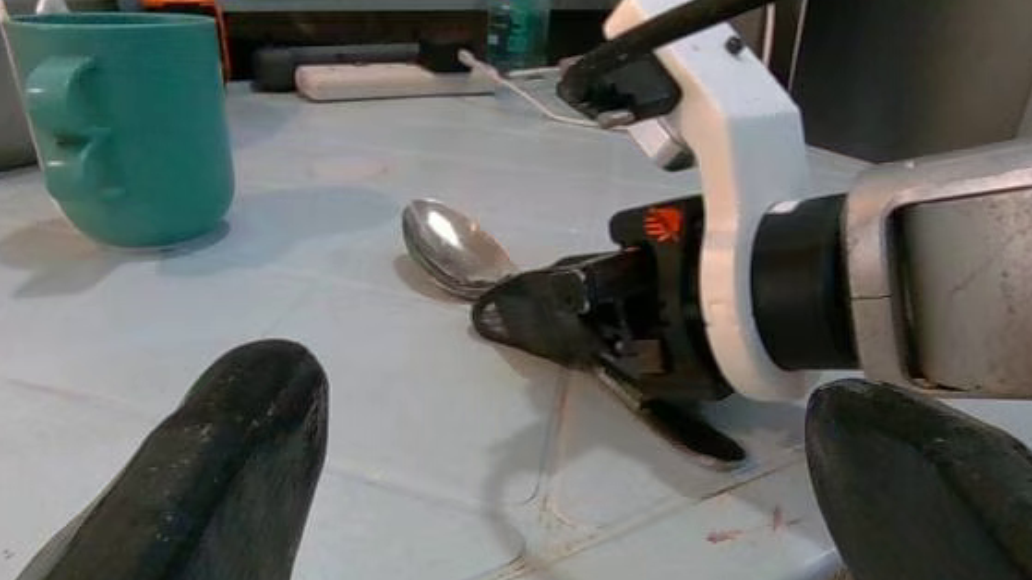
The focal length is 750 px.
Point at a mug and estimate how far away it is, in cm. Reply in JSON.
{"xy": [122, 89], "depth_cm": 28.8}
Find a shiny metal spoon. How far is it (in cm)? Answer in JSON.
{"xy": [462, 257], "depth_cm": 30.4}
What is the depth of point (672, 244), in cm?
20.3
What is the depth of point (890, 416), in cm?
8.4
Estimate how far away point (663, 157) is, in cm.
20.3
